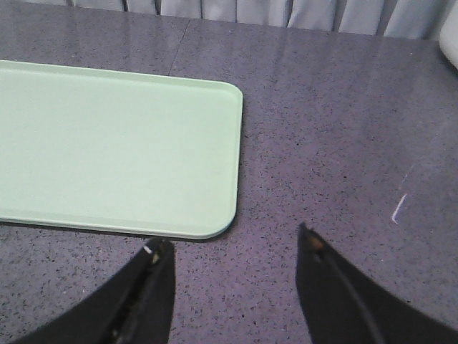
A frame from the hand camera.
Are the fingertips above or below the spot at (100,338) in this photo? above
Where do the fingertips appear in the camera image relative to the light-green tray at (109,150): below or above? below
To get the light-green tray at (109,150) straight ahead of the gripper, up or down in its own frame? down
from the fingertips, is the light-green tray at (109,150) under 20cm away no
